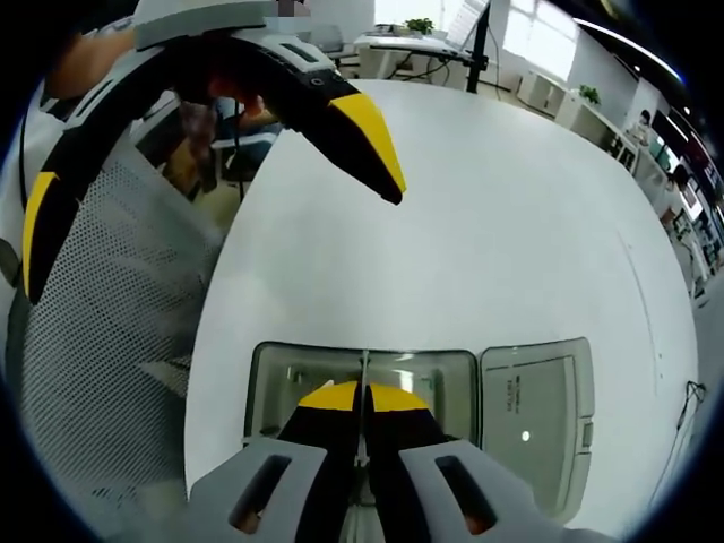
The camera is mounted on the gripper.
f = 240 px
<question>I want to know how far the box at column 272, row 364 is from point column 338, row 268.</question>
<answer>Best guess: 9.4 cm.</answer>
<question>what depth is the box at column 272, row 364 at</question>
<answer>Approximately 11.4 cm.</answer>
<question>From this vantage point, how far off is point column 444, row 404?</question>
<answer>13.0 cm from the camera.</answer>
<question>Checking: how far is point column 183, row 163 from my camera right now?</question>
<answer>Close to 103.3 cm.</answer>
